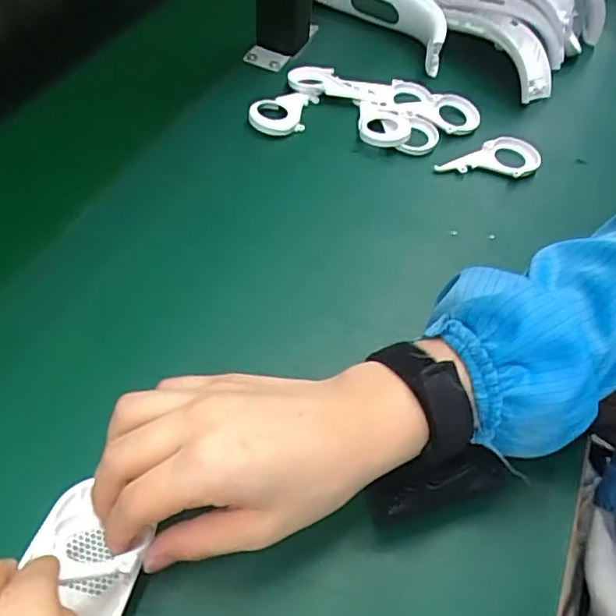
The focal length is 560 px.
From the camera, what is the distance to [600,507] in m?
0.364

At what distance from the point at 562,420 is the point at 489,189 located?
0.889 ft

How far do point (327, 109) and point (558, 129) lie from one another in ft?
0.887

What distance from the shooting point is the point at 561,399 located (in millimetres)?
263

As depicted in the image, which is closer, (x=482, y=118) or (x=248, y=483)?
(x=248, y=483)

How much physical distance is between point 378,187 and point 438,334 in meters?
0.230

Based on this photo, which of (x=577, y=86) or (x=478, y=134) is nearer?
(x=478, y=134)

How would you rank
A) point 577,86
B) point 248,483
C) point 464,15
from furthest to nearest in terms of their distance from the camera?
1. point 577,86
2. point 464,15
3. point 248,483

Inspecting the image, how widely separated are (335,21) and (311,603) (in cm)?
57.6

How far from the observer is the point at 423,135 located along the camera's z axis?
51.6 centimetres

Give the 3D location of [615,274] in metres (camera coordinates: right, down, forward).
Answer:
(0.153, -0.017, 0.279)

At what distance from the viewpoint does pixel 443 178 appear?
0.489 metres

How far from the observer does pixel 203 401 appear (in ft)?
0.806

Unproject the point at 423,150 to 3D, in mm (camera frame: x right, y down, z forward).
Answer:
(104, -142, 508)

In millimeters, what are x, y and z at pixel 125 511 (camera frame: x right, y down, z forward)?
(-75, 84, 232)

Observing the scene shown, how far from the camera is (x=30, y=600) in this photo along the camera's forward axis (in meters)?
0.183

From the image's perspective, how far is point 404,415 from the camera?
256mm

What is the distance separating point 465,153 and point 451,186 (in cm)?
4.2

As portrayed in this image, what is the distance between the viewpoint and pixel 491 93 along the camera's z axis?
552 millimetres

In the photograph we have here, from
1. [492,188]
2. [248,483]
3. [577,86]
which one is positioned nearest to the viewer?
[248,483]

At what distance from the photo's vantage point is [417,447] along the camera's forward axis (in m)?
0.262

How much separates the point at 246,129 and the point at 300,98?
0.065 metres

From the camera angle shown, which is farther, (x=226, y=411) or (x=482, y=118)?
(x=482, y=118)
